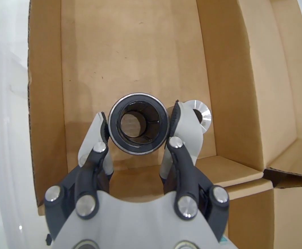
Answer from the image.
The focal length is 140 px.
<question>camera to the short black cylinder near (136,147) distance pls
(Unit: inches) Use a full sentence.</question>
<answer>The distance from the camera to the short black cylinder near (136,147) is 4.2 in.</answer>
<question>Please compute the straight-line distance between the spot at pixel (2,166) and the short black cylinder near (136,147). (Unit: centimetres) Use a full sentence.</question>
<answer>The distance from the spot at pixel (2,166) to the short black cylinder near (136,147) is 18.0 cm.</answer>
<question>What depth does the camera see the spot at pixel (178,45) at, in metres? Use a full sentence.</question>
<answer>Looking through the camera, the spot at pixel (178,45) is about 0.191 m away.</answer>
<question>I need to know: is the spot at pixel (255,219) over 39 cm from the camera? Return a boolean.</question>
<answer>false</answer>
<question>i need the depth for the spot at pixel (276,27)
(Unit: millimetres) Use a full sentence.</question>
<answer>The depth of the spot at pixel (276,27) is 242 mm.</answer>
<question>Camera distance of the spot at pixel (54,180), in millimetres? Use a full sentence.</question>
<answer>The spot at pixel (54,180) has a depth from the camera of 128 mm.</answer>
